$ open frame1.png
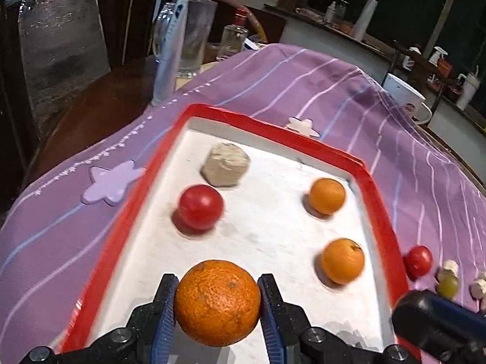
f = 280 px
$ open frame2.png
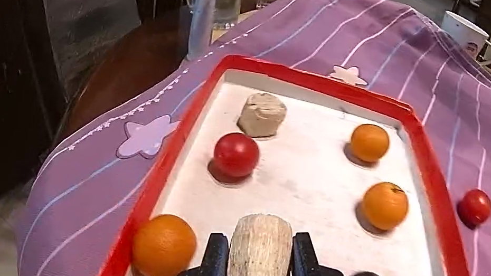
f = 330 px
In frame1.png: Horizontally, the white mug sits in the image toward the right.
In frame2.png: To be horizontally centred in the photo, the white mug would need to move left.
